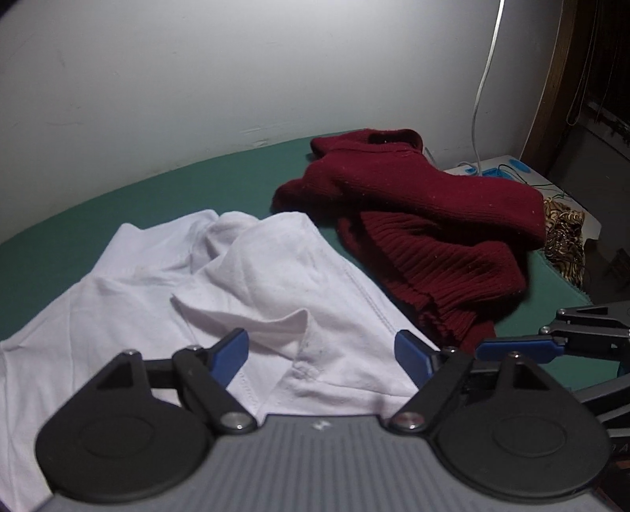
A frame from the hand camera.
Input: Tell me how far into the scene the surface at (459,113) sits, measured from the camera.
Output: Approximately 675 millimeters.
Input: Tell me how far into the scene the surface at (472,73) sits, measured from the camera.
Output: Approximately 594 millimeters.
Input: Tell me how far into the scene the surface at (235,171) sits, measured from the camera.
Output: Approximately 407 millimeters.
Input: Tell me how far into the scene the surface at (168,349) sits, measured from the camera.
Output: Approximately 184 millimeters.
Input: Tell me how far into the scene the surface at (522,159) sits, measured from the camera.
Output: Approximately 1027 millimeters.
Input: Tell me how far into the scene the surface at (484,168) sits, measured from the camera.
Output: Approximately 806 millimeters.
